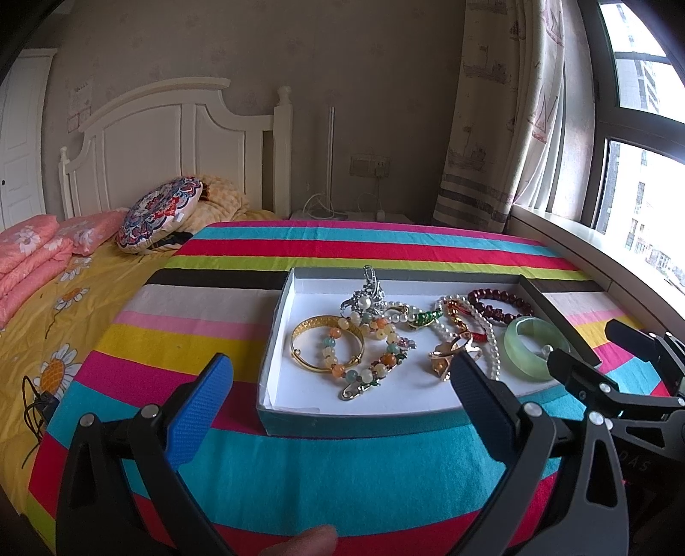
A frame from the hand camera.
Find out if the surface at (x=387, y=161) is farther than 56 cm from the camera yep
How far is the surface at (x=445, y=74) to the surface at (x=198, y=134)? ~111.4 cm
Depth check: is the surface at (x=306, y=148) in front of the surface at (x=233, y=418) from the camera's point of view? nope
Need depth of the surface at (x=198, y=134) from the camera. ~89.5 cm
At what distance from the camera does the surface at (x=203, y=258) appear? ~35.4 cm
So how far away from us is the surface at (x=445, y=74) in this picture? ~83.4 cm
